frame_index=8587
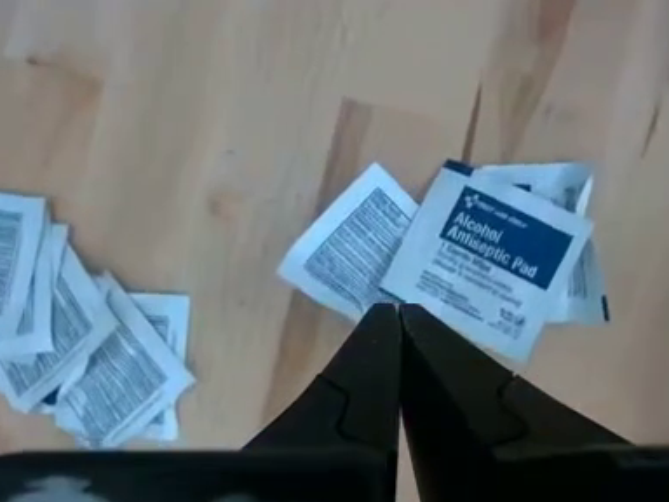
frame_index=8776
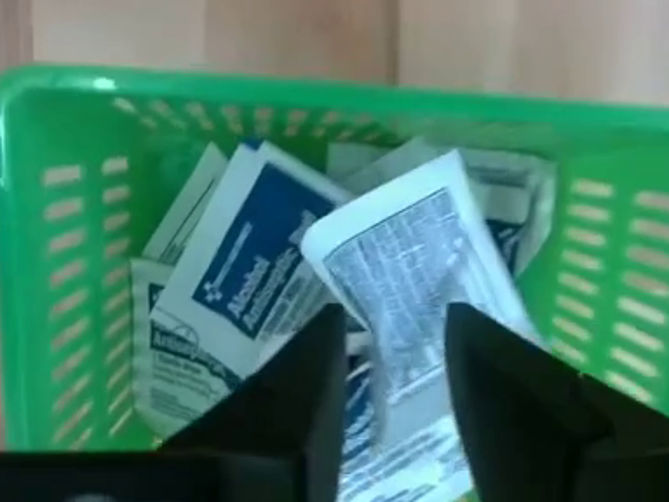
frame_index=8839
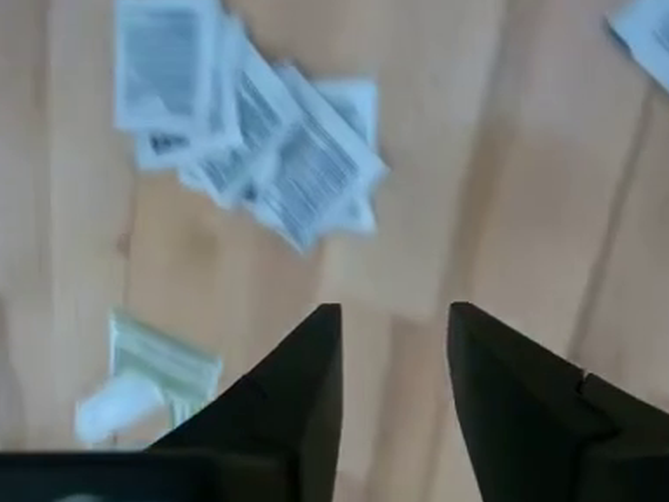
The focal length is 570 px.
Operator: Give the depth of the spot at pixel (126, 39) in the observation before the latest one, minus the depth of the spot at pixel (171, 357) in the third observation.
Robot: -0.096 m
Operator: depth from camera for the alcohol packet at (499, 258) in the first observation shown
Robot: around 0.179 m
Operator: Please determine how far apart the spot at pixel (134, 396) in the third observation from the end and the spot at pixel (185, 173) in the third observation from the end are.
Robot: around 0.079 m
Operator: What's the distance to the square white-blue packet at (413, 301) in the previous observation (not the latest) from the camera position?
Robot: around 0.119 m
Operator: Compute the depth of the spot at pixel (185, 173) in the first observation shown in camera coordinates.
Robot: around 0.202 m
